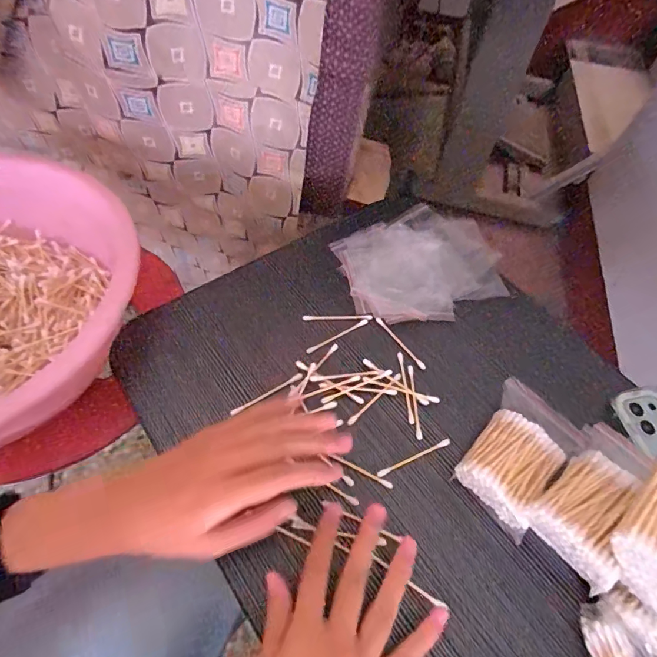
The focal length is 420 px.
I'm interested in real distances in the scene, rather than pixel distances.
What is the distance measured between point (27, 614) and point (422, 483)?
329 millimetres

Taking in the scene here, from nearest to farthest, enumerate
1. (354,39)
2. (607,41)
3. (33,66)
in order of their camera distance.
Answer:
(354,39)
(33,66)
(607,41)

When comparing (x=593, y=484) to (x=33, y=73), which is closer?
(x=593, y=484)

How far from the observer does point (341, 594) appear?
0.915 ft

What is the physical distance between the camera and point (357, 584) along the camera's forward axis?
0.933 feet

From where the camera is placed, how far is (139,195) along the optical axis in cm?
68.7

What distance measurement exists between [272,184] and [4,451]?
428mm

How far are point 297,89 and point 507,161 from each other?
1146mm

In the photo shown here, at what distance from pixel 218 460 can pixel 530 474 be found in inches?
9.17

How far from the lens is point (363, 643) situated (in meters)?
0.265

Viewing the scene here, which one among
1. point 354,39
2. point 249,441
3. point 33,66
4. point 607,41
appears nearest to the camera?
point 249,441

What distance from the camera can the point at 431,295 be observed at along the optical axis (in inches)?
17.53

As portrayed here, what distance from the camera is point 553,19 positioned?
57.24 inches

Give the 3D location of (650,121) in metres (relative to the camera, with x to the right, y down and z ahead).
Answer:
(0.785, -0.505, 0.997)

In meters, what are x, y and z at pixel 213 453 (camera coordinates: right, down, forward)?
(-0.074, 0.081, 0.278)

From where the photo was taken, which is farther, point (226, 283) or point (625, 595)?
point (226, 283)

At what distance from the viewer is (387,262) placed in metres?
0.467

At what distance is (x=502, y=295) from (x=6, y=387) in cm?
50.2

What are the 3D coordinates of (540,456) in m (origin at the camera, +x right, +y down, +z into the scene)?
(0.168, 0.101, 0.331)

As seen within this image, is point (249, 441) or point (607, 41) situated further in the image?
point (607, 41)

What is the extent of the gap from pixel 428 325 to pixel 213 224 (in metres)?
0.433

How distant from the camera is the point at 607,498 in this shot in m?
0.287

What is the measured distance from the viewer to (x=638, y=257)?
1042mm
